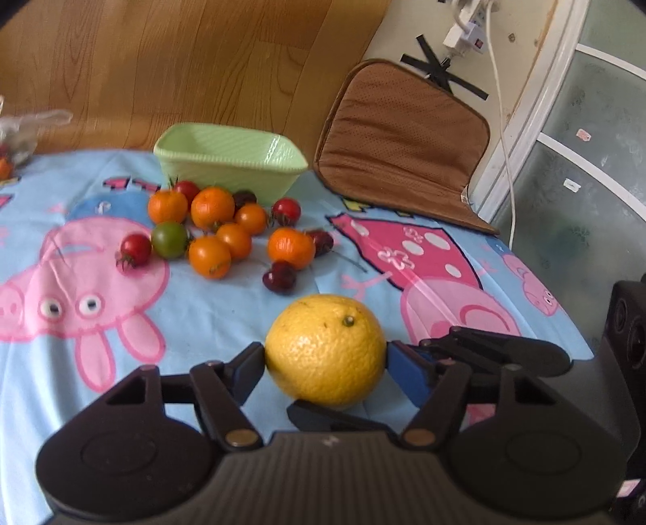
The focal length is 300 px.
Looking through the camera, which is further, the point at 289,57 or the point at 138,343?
the point at 289,57

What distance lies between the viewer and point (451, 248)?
397 mm

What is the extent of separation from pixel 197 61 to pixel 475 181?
25.73 inches

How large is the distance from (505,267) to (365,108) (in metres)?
0.35

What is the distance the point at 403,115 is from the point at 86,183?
0.51 m

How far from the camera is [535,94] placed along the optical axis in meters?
0.47

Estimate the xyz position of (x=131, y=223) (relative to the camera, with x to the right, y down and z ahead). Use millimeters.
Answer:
(-180, -49, 226)

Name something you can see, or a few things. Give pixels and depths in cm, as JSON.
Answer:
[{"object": "brown cushion", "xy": [404, 137], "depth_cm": 51.3}, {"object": "empty green bowl", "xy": [230, 162], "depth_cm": 26.2}, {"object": "large yellow orange", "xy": [325, 349], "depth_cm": 13.1}]

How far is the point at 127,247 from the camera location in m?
0.18

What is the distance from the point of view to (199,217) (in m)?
0.24

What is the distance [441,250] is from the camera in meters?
0.38

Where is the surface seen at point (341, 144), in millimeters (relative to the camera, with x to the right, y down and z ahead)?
(20, -235, 494)

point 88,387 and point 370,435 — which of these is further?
point 88,387

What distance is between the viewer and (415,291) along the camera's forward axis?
0.28 metres

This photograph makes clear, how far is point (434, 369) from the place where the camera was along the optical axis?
0.348 ft

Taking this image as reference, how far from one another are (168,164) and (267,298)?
0.580 feet

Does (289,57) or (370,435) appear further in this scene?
(289,57)

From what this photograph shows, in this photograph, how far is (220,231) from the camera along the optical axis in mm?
225
